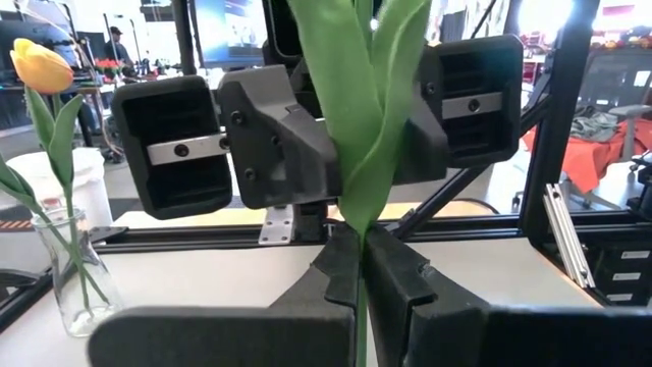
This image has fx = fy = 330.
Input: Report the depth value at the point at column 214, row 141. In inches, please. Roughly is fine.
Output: 6 in or so.
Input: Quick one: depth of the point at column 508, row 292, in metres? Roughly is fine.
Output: 0.42 m from the camera.
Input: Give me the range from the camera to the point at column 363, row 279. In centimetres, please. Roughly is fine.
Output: Somewhere near 9 cm.
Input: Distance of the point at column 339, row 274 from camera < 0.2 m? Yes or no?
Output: yes
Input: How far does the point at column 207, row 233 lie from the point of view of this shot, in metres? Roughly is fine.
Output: 0.56 m, roughly.
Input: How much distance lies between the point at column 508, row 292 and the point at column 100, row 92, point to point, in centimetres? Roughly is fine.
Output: That's roughly 438 cm.
